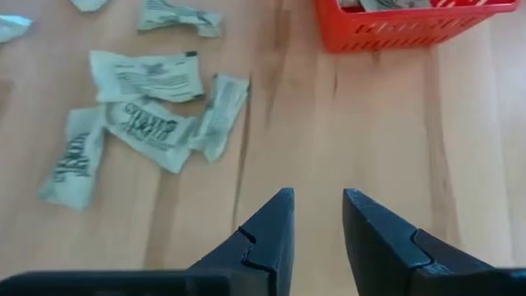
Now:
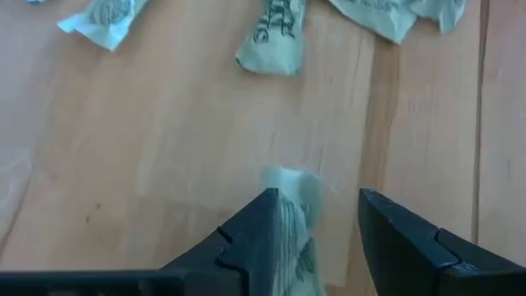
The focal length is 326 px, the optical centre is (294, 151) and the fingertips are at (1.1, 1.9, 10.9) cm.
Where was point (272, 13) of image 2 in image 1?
[68, 159]
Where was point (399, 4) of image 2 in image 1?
[176, 144]
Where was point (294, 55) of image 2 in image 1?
[87, 190]
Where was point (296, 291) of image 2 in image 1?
out of view
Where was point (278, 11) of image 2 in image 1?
[73, 157]
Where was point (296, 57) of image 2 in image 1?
[88, 192]
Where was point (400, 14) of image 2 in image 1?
[177, 152]
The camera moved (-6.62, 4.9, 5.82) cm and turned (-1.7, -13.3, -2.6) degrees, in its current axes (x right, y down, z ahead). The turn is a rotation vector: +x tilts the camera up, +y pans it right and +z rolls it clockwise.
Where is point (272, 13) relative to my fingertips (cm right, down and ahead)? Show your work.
Same point in image 1: (68, 159)
Lens distortion: small
Corrected for the turn = (68, 159) rotated by (1.7, 13.3, 2.6) degrees = (166, 141)
Disparity in y = 141 - 13 = 128 px
Pixels from centre = 141 - 151 = -10 px
Depth = (focal length × move down - pixels from centre × move ahead) / disparity = (326 × 4.9 - (-10) × 5.82) / 128 = (1597.4 - (-58.2)) / 128 = 1655.6 / 128 = 12.9 cm
Right of the camera = (x - centre x) × depth / focal length = (272 - 294) × 12.9 / 326 = -0.9 cm
Down from the camera = (y - centre y) × depth / focal length = (13 - 151) × 12.9 / 326 = -5.5 cm
Offset = (right, down, depth) - fingertips = (-0.9, -5.5, 12.9) - (1.1, 1.9, 10.9) = (-2.0, -7.4, 2.0) cm
Between the fingers? no
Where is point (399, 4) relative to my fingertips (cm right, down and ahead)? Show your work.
Same point in image 1: (176, 144)
Lens distortion: small
Corrected for the turn = (176, 144) rotated by (1.7, 13.3, 2.6) degrees = (257, 132)
Disparity in x = 257 - 399 = -142 px
Pixels from centre = 257 - 294 = -37 px
Depth = (focal length × move right - pixels from centre × move ahead) / disparity = (326 × (-6.62) - (-37) × 5.82) / (-142) = (-2158.12 - (-215.34)) / (-142) = -1942.78 / (-142) = 13.7 cm
Right of the camera = (x - centre x) × depth / focal length = (399 - 294) × 13.7 / 326 = 4.4 cm
Down from the camera = (y - centre y) × depth / focal length = (4 - 151) × 13.7 / 326 = -6.2 cm
Offset = (right, down, depth) - fingertips = (4.4, -6.2, 13.7) - (1.1, 1.9, 10.9) = (3.3, -8.1, 2.8) cm
Between the fingers? no
